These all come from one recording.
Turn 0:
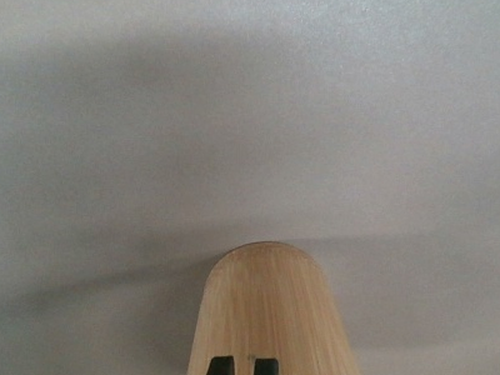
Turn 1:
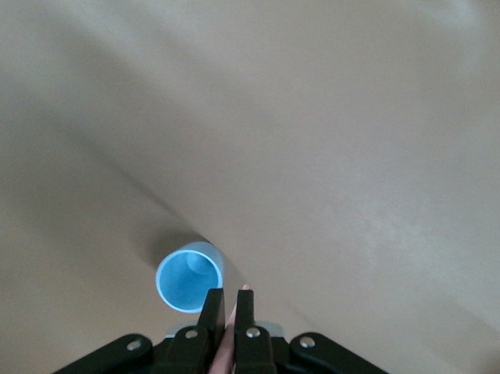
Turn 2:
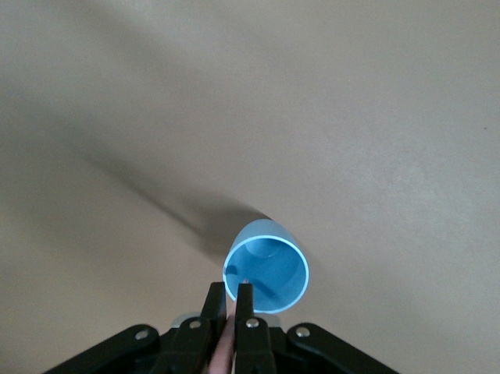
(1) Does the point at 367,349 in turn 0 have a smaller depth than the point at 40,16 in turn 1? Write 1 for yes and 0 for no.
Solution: 1
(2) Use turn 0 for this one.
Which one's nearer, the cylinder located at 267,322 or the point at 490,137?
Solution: cylinder located at 267,322
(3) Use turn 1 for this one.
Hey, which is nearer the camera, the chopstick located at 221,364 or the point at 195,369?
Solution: point at 195,369
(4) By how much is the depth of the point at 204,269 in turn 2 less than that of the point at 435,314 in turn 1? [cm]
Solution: 10.3
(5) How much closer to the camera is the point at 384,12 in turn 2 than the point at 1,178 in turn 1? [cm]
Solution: 16.9
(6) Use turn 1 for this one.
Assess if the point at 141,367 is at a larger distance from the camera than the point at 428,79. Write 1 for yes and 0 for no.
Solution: 0
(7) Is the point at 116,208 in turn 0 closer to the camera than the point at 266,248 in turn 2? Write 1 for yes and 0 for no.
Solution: 1
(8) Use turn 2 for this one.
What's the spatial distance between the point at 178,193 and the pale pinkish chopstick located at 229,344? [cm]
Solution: 26.7
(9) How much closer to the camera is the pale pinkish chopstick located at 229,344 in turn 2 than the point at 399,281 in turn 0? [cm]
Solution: 18.5
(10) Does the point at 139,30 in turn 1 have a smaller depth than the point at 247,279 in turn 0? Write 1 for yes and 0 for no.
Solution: 0
